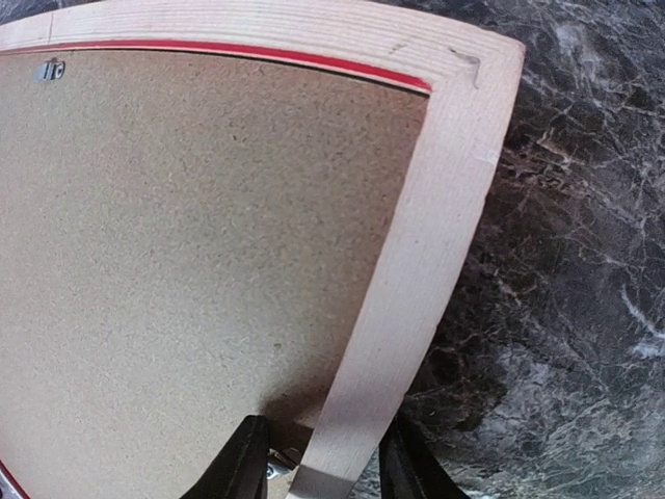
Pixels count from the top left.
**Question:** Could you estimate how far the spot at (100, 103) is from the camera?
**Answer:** 9.6 centimeters

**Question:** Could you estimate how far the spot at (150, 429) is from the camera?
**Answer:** 11.2 centimeters

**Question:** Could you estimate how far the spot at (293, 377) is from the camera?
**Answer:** 9.0 centimeters

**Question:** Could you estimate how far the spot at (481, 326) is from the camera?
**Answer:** 8.4 centimeters

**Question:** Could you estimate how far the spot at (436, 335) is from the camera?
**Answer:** 8.8 centimeters

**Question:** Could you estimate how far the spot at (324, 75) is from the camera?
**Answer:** 7.6 centimeters

